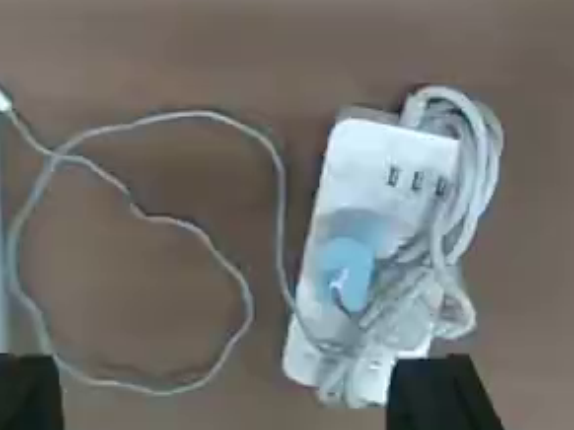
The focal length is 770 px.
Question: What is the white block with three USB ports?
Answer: a power strip

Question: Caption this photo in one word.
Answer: Electronics

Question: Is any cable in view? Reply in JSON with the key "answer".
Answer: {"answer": "yes"}

Question: Quick check: width of the object @ 409,188 (inches)? A rough figure will do.
Answer: ~4 inches

